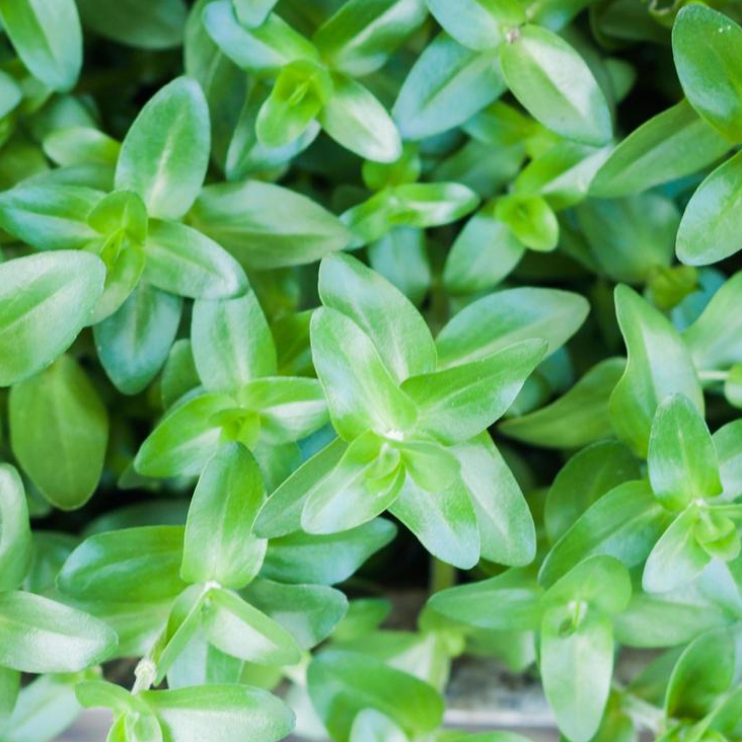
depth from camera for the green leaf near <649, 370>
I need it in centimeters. 24.7
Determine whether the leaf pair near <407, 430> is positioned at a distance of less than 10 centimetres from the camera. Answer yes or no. no
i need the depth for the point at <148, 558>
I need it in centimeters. 24.8
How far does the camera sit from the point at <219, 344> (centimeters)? 24.7
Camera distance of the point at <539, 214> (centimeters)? 25.9
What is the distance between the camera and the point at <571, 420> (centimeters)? 26.2
